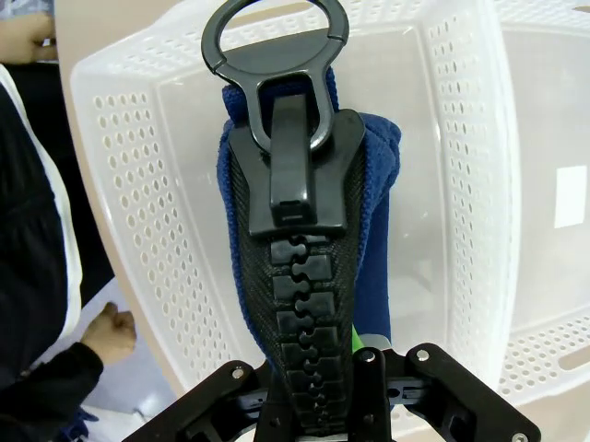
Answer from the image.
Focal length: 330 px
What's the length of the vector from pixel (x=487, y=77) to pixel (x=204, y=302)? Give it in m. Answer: about 0.239 m
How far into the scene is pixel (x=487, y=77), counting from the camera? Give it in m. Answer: about 0.130 m
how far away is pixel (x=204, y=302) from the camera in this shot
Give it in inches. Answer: about 9.8 in
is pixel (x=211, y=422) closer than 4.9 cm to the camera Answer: no
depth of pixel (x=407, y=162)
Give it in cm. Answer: about 21.3 cm
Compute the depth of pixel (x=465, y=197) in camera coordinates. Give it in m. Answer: about 0.191 m
